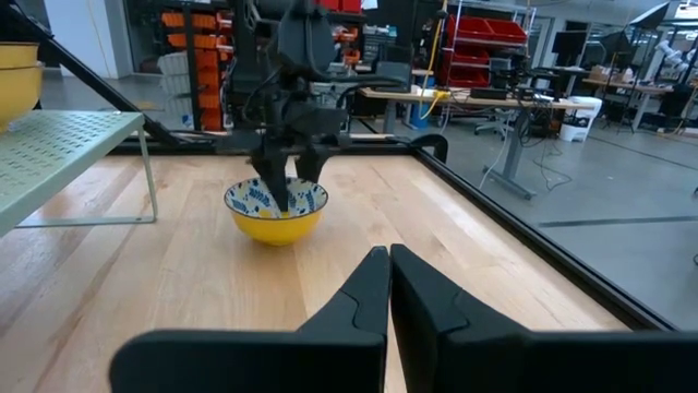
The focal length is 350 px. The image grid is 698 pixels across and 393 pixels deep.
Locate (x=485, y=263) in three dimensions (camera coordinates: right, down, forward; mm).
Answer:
(161, 78, 421)

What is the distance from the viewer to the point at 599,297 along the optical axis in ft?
1.209

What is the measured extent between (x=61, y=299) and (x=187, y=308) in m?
0.115

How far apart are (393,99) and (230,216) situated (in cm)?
226.1

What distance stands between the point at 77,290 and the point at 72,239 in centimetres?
10.6

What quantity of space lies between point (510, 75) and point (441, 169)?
3431mm

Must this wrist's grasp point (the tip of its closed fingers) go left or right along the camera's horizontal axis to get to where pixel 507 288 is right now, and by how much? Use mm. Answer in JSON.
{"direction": "right", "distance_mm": 158}

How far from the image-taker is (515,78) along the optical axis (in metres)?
3.570

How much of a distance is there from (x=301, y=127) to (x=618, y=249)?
2587mm

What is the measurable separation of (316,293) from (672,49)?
5.720 metres

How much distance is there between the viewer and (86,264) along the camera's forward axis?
0.366 metres

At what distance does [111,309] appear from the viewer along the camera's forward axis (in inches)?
12.29

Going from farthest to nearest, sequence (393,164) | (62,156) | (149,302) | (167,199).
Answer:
(393,164) → (167,199) → (149,302) → (62,156)

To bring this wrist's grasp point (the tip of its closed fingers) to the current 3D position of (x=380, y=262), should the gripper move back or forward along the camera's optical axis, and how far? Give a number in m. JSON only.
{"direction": "back", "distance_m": 0.019}

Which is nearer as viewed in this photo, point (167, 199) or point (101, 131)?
point (101, 131)

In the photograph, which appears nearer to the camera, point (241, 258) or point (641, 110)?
point (241, 258)

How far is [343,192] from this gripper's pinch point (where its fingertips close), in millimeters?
483

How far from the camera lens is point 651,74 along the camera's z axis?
4.291 m

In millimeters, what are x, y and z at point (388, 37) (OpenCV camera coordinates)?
(316, -1358, 2981)

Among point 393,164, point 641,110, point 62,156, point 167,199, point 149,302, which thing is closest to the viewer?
point 62,156

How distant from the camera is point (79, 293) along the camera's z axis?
12.89 inches

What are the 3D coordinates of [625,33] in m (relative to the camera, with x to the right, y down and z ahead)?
(3.226, -1.941, 4.118)

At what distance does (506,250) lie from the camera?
455 mm

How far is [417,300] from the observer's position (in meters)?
0.072

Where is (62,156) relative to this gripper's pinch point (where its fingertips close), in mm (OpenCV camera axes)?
(-225, -49, 151)

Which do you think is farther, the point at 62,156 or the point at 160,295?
the point at 160,295

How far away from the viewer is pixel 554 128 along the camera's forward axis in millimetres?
4496
